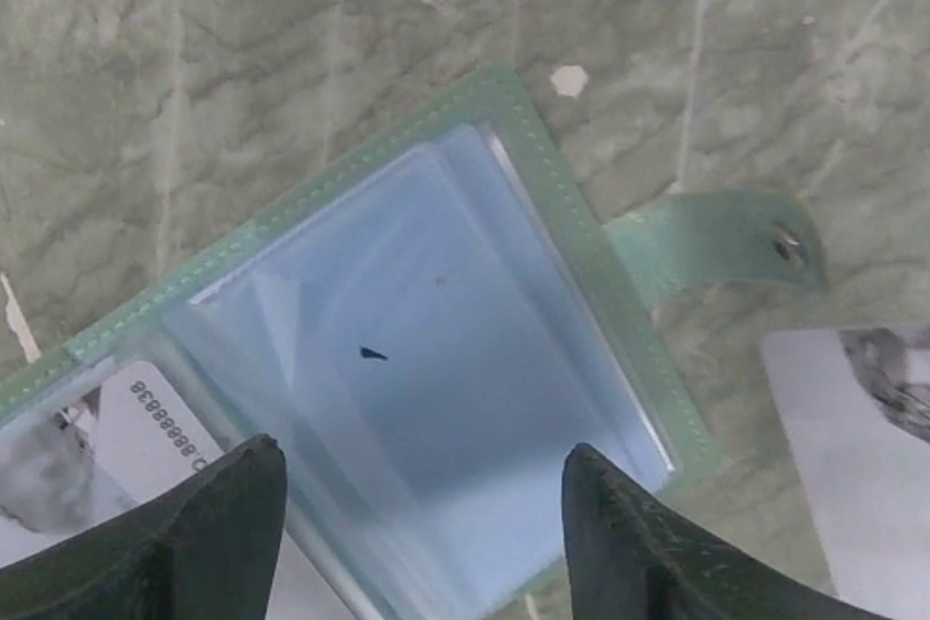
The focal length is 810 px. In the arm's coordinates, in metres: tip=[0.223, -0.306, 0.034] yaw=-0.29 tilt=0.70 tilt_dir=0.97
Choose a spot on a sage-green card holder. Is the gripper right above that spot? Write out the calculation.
Sage-green card holder: pixel (404, 327)
Going straight down, the gripper lands at: (400, 421)
Gap right in the image ~ 0.002 m
Gap up in the image ~ 0.019 m
Image right, in the arm's axes = (cos(yaw), sin(yaw)) = (cos(-0.29), sin(-0.29)) = (0.958, -0.286)
Image up, in the arm's axes = (-sin(yaw), cos(yaw)) = (0.286, 0.958)
Move = gap right * image right + gap up * image up = 0.002 * (0.958, -0.286) + 0.019 * (0.286, 0.958) = (0.007, 0.018) m
Goal = tip + move = (0.223, -0.306) + (0.007, 0.018) = (0.230, -0.288) m
Length of the move = sqrt(0.007**2 + 0.018**2) = 0.019 m
Lined up (within 0.02 m)? 0.019 < 0.02, so yes
